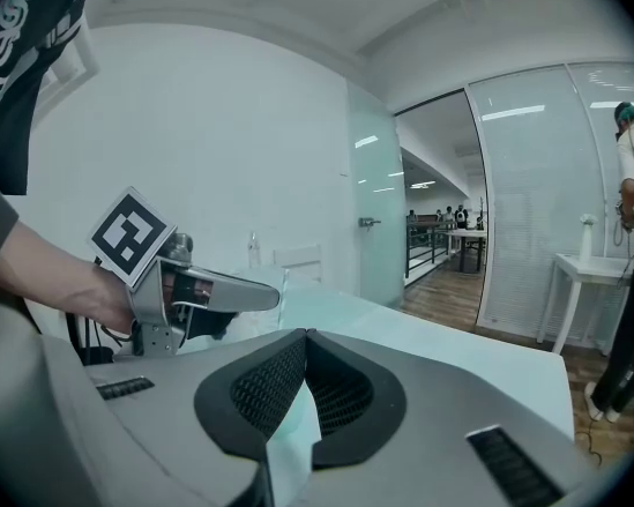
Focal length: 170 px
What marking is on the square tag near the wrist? a black and white fiducial pattern
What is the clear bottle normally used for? holding liquid
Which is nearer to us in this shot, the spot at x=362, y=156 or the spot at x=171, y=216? The spot at x=171, y=216
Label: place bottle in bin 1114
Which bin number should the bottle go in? 1114
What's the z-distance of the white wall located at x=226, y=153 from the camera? 0.823 m
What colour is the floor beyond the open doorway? brown
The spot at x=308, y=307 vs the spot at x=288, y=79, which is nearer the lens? The spot at x=308, y=307
